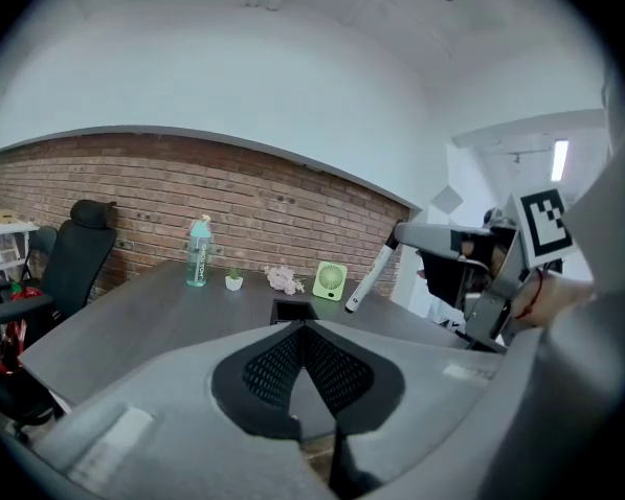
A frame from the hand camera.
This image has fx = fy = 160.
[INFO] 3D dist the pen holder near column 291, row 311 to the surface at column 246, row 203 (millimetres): 696
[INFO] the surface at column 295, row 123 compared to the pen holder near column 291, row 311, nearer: pen holder near column 291, row 311
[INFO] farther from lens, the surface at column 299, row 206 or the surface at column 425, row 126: surface at column 425, row 126
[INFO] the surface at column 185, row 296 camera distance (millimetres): 441
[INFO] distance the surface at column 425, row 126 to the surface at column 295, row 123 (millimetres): 1385
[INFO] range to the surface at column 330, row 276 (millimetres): 744
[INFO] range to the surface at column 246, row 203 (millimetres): 825
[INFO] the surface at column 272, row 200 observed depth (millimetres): 876
